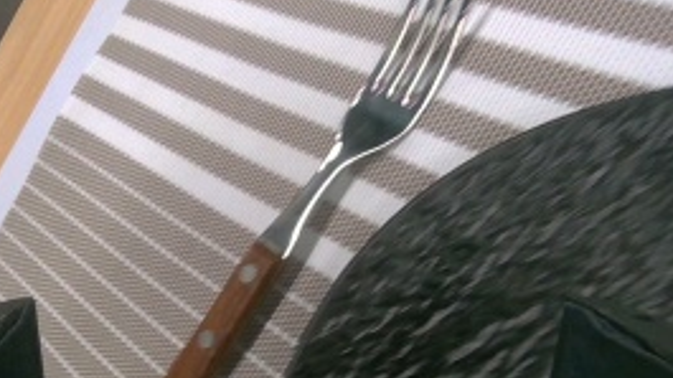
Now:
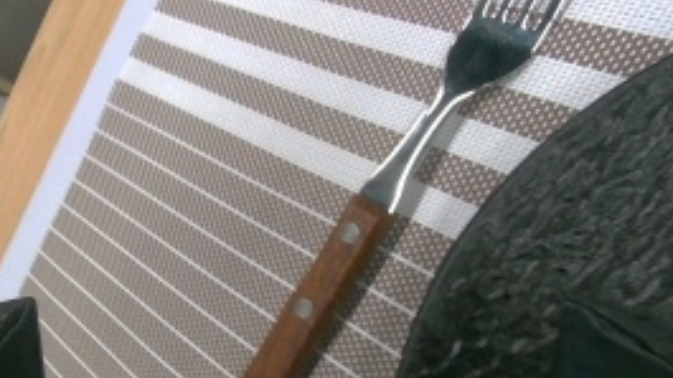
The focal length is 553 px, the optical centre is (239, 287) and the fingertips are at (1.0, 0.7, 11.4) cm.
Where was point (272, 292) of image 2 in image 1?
[184, 322]
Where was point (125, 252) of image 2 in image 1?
[56, 278]
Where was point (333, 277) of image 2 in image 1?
[232, 313]
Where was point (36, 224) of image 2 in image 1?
out of view
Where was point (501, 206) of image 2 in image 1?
[370, 258]
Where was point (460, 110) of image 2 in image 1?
[351, 170]
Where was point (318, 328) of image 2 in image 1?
[218, 358]
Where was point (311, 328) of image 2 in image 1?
[211, 357]
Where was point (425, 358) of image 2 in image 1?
out of view
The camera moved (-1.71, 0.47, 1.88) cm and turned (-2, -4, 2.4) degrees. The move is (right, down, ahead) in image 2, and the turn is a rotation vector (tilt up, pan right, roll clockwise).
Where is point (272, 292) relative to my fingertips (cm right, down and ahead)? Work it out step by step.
In image 1: (184, 322)
Lens distortion: small
Without the rotation = (184, 322) rotated by (2, 4, -2.4) degrees = (224, 304)
Shift in x = 224 - 272 = -48 px
Pixels from centre = 224 - 239 = -15 px
Depth = (focal length · move right - pixels from centre · move ahead) / shift = (553 · (-1.71) - (-15) · 1.88) / (-48) = (-945.63 - (-28.2)) / (-48) = -917.43 / (-48) = 19.1 cm
Right of the camera = (x - centre x) · depth / focal length = (272 - 239) · 19.1 / 553 = 1.1 cm
Down from the camera = (y - centre y) · depth / focal length = (292 - 287) · 19.1 / 553 = 0.2 cm
From the fingertips = (right, down, depth) - fingertips = (1.1, 0.2, 19.1) - (1.0, 0.7, 11.4) = (0.1, -0.5, 7.7) cm
Between the fingers? no
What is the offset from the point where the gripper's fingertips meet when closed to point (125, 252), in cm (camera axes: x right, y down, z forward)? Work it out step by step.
In image 1: (56, 278)
Lens distortion: small
Without the rotation = (56, 278) rotated by (2, 4, -2.4) degrees = (97, 266)
Shift in x = 97 - 125 = -28 px
Pixels from centre = 97 - 239 = -142 px
Depth = (focal length · move right - pixels from centre · move ahead) / shift = (553 · (-1.71) - (-142) · 1.88) / (-28) = (-945.63 - (-266.96)) / (-28) = -678.67 / (-28) = 24.2 cm
Right of the camera = (x - centre x) · depth / focal length = (125 - 239) · 24.2 / 553 = -5.0 cm
Down from the camera = (y - centre y) · depth / focal length = (252 - 287) · 24.2 / 553 = -1.5 cm
From the fingertips = (right, down, depth) - fingertips = (-5.0, -1.5, 24.2) - (1.0, 0.7, 11.4) = (-6.0, -2.2, 12.8) cm
Between the fingers? no
